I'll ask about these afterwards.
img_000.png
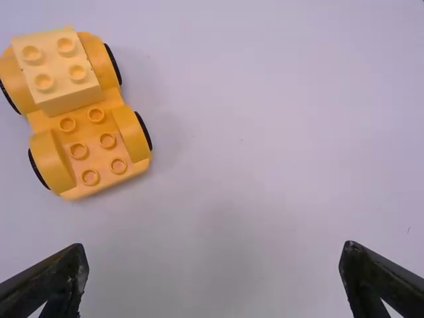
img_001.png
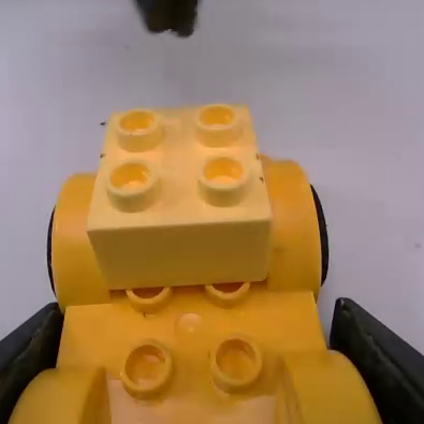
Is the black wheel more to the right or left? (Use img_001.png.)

Right

